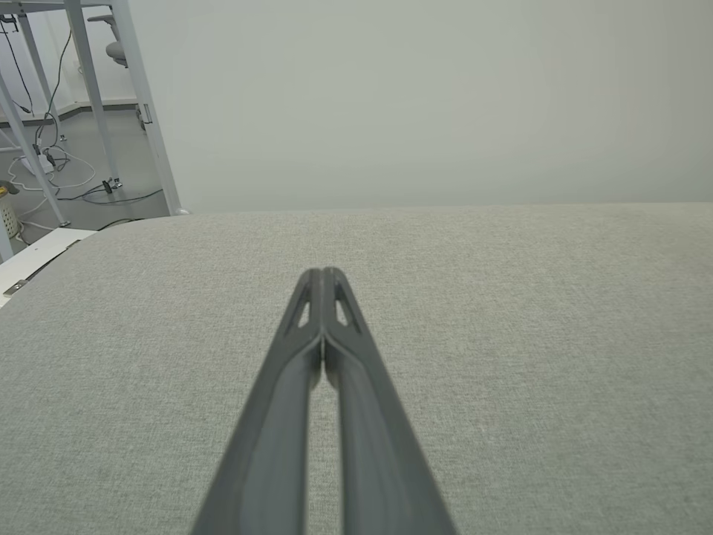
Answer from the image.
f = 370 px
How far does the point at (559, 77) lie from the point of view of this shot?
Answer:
approx. 24.1 in
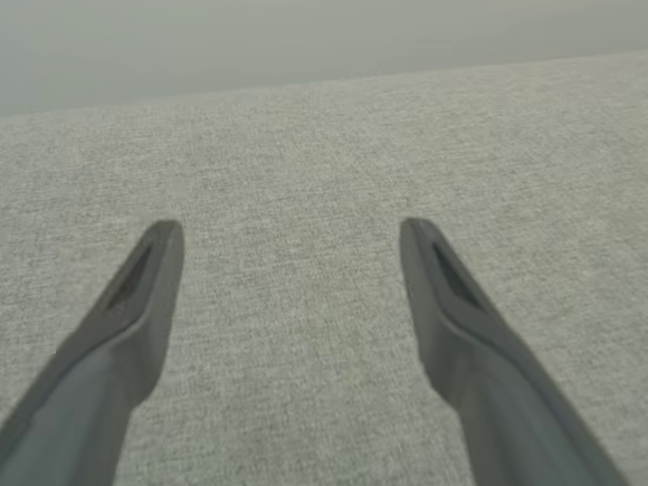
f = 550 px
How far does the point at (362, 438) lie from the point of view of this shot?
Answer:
approx. 5.4 in
